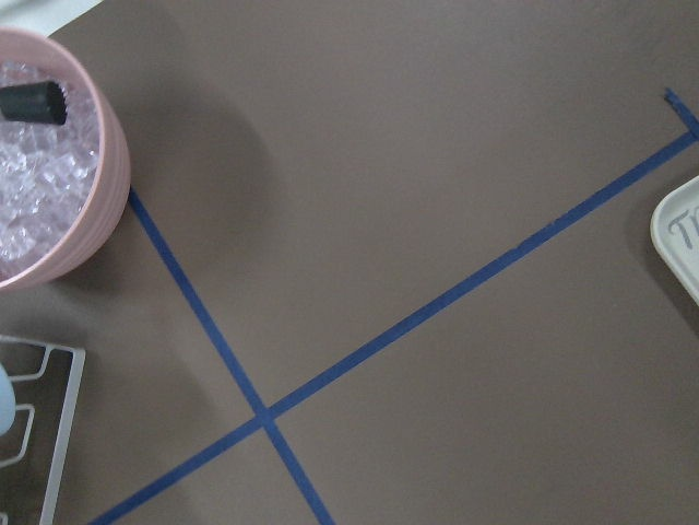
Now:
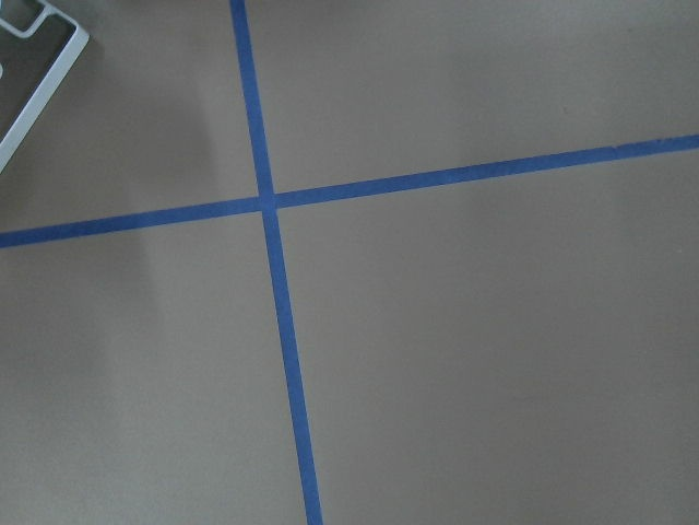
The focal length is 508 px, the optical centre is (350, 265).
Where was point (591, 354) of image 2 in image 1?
[536, 386]
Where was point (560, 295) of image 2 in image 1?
[499, 339]
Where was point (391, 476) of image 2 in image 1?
out of view
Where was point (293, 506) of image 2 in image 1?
out of view
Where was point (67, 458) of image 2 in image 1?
out of view
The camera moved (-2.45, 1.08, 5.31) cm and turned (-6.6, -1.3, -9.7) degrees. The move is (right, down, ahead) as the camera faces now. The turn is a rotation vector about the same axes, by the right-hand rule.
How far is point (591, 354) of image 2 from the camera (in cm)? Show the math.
Match in image 1: (536, 386)
Lens distortion: small
Without the rotation = (536, 386) rotated by (6.6, 1.3, 9.7) degrees = (527, 356)
Disparity in x = 527 - 591 = -64 px
Pixels from centre = 527 - 350 = 177 px
Depth = (focal length * move right - pixels from centre * move ahead) / disparity = (508 * (-2.45) - 177 * 5.31) / (-64) = (-1244.6 - 939.87) / (-64) = -2184.47 / (-64) = 34.1 cm
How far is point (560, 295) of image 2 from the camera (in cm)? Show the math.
Match in image 1: (499, 339)
Lens distortion: small
Without the rotation = (499, 339) rotated by (6.6, 1.3, 9.7) degrees = (500, 305)
Disparity in x = 500 - 560 = -60 px
Pixels from centre = 500 - 350 = 150 px
Depth = (focal length * move right - pixels from centre * move ahead) / disparity = (508 * (-2.45) - 150 * 5.31) / (-60) = (-1244.6 - 796.5) / (-60) = -2041.1 / (-60) = 34.0 cm
